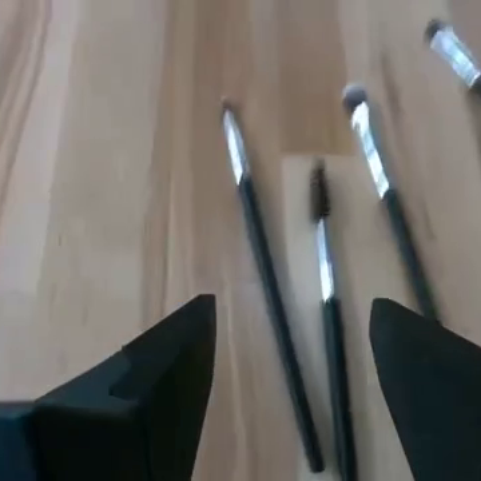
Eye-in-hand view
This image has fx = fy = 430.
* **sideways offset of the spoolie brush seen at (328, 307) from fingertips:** Right 0.5 inches.
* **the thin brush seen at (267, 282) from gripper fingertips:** 1.9 inches.
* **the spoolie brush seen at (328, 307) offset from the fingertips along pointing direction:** 1.7 inches.
